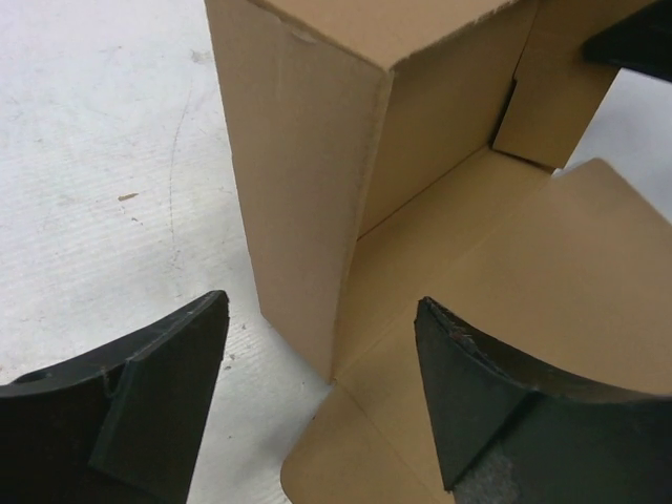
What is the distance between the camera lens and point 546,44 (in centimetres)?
27.1

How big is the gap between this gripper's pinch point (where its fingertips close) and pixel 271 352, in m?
0.126

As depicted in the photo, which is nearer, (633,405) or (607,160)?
(633,405)

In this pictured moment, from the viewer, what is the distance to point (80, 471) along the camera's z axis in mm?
68

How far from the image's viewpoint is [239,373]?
255mm

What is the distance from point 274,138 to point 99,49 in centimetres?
26.4

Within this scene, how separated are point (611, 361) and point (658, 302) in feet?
0.245

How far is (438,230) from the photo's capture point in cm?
30.0

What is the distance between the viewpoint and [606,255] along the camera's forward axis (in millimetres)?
319

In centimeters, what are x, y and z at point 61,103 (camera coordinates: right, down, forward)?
(-19.0, -10.7, 28.5)

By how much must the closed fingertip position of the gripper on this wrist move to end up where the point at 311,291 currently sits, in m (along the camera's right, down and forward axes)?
(-0.004, -0.002, 0.026)

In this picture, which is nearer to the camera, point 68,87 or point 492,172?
point 68,87

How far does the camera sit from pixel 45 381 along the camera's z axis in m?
0.069

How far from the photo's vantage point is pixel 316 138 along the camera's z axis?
0.363 ft

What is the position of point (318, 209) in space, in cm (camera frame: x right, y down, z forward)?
(-0.5, -1.5, 13.0)

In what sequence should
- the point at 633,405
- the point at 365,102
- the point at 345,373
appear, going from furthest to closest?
the point at 345,373 > the point at 365,102 > the point at 633,405

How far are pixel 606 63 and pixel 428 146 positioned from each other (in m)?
0.121

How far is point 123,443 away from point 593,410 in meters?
0.080

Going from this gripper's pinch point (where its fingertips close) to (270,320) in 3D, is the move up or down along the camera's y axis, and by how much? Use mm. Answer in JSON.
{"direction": "down", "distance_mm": 22}

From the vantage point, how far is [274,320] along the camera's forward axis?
0.246 meters

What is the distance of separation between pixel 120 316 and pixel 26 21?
0.764 feet

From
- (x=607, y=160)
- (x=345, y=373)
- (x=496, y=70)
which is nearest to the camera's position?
(x=345, y=373)

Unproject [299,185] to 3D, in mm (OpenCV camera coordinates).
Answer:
(-11, -22, 130)

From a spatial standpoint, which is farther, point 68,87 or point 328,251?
point 68,87

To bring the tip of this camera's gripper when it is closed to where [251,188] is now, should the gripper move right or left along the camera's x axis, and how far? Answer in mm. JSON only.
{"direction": "left", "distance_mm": 27}

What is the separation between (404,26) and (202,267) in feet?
0.705

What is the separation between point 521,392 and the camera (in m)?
0.067
